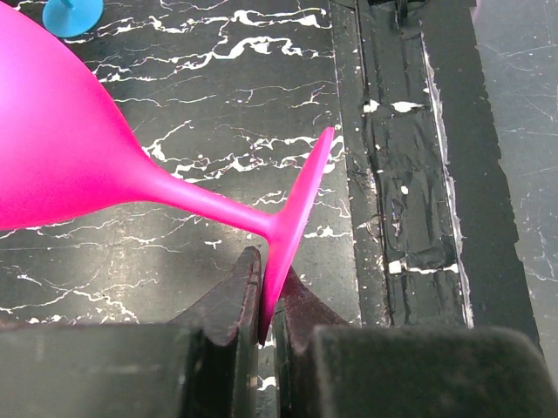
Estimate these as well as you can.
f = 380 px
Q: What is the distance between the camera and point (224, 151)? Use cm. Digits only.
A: 38.4
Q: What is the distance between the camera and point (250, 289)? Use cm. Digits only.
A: 10.2
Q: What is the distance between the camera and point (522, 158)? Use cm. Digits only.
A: 36.4
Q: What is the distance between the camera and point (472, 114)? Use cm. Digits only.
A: 37.7
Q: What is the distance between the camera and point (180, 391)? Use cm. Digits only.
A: 3.6
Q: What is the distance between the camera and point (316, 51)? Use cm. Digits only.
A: 41.0
